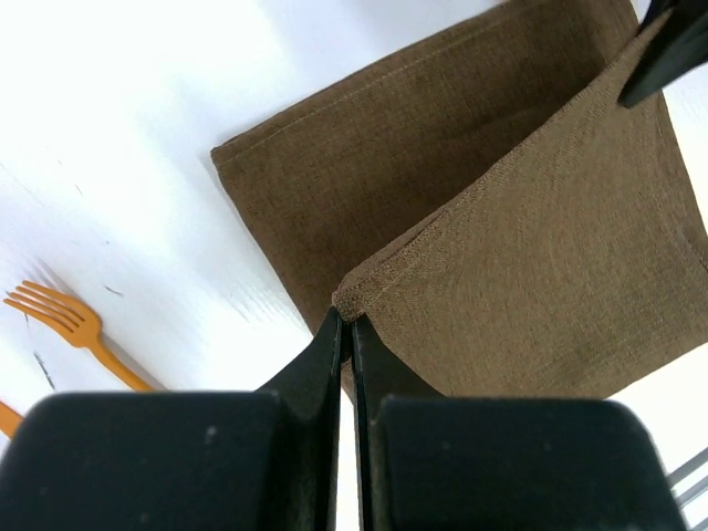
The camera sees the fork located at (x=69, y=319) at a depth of 24.7 cm.
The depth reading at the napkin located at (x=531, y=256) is 25.3 cm.
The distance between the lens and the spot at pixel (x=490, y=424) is 3.3 cm.
